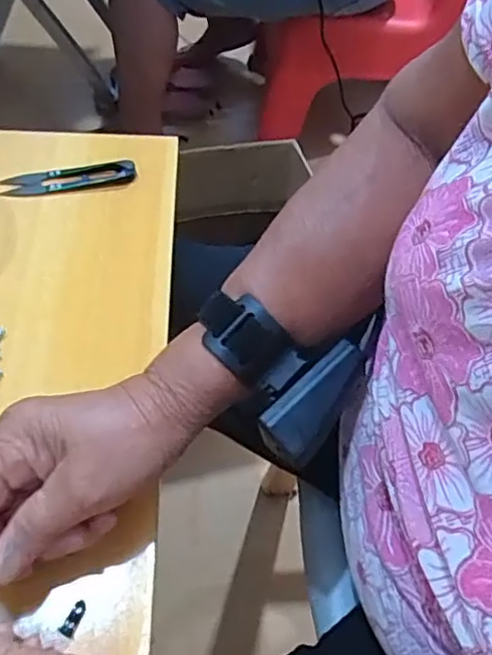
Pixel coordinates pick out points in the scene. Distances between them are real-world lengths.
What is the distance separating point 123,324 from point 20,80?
1.054 m

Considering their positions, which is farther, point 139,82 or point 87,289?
point 139,82

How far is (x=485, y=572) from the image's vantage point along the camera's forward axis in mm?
239

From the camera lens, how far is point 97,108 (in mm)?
1366

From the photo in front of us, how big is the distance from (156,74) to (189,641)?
3.336 ft

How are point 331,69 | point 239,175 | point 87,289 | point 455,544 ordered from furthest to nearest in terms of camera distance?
point 331,69, point 239,175, point 87,289, point 455,544

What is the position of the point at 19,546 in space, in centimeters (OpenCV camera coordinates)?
(-10.5, 10.1, 29.8)

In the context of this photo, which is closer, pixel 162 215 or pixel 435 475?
pixel 435 475

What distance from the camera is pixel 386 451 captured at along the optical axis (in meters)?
0.302

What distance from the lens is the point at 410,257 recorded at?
261 mm

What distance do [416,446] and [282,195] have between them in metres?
0.775

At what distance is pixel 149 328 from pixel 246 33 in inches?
45.05

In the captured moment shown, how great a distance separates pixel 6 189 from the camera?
47.8cm

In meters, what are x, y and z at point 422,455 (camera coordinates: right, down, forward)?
(0.075, 0.054, 0.266)

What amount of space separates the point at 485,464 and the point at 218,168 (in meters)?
0.762

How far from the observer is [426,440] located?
0.873ft

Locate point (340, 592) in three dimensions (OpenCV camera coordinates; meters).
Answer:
(0.067, 0.186, 0.450)

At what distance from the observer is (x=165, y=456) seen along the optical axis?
314 millimetres

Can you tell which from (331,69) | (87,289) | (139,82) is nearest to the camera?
(87,289)

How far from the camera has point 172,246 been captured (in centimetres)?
45.8

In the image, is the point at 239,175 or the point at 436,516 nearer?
the point at 436,516

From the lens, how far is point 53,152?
1.636 feet

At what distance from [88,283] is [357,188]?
20.8 cm
